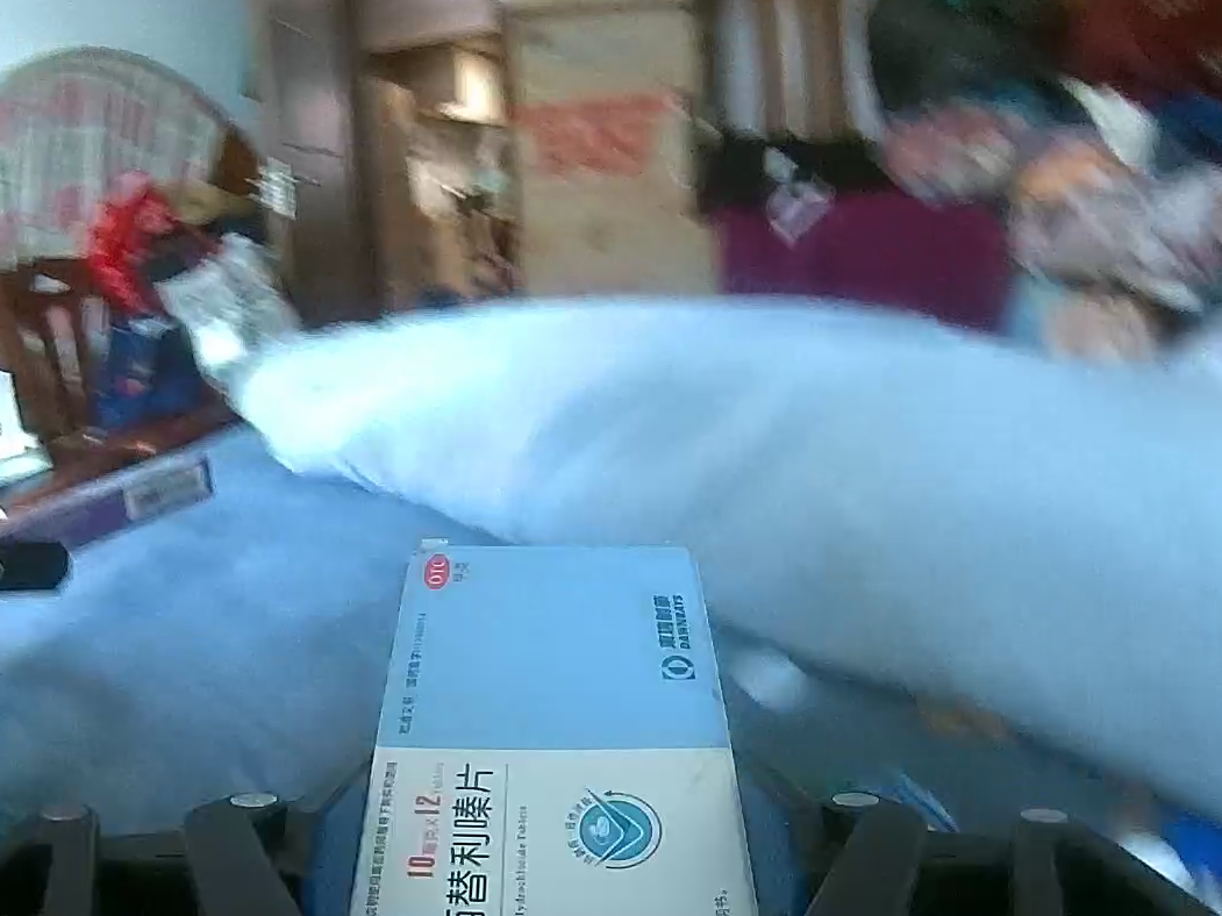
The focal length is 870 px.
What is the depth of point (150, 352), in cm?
192.6
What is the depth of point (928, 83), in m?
1.427
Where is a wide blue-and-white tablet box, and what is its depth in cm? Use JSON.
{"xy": [554, 768], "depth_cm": 11.5}
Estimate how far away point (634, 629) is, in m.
0.134
